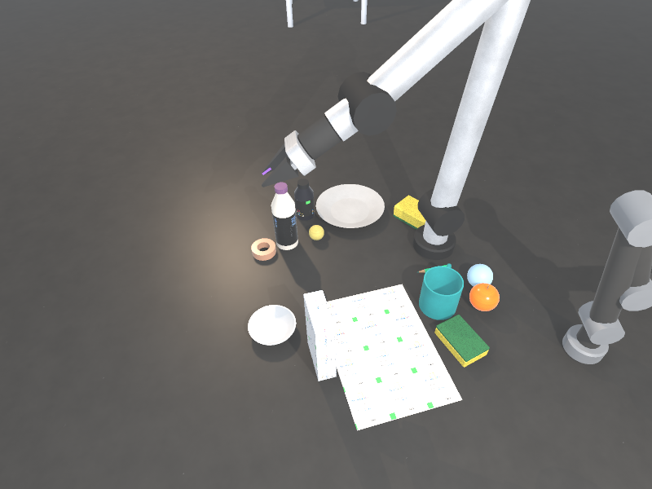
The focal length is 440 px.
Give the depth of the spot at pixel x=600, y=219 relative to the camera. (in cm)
118.0 centimeters from the camera.
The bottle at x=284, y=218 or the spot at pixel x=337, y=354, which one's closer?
The spot at pixel x=337, y=354 is closest.
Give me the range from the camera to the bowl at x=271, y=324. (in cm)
Around 95.5 centimeters.
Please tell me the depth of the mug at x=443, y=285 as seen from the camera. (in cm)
99.7 centimeters.
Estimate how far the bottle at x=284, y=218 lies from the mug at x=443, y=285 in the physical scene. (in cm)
roughly 40.1 centimeters
